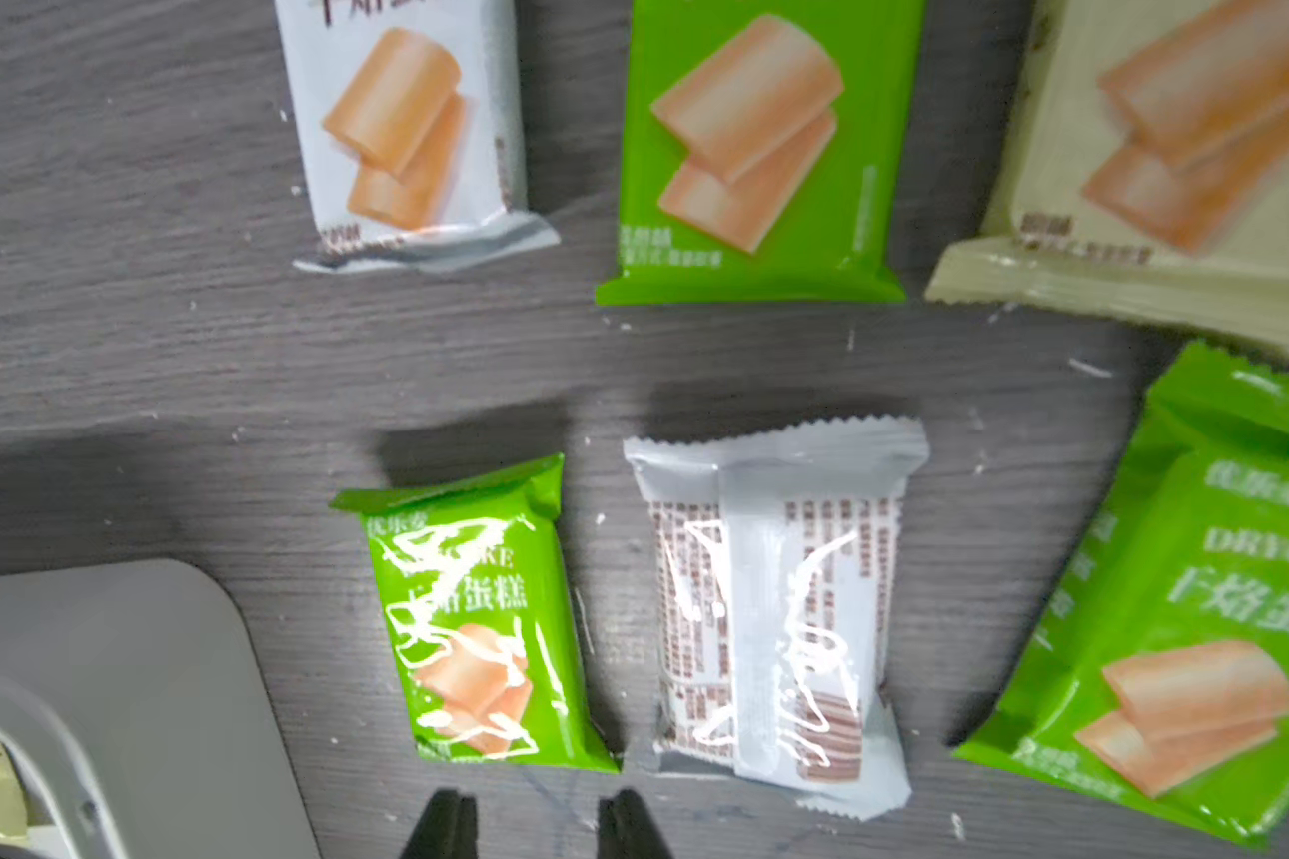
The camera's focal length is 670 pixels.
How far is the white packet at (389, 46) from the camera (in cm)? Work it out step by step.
Actual size ~ 4.4 cm
Edge pixels: (285, 59), (513, 31)
Apparent size = sqrt((513 - 285)**2 + (59 - 31)**2) = 230 px
Distance from the camera = focal length * actual size / apparent size = 670 * 4.4 / 230 = 12.8 cm
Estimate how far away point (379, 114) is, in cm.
12.4
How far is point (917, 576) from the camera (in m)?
0.139
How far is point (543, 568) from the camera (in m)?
0.145
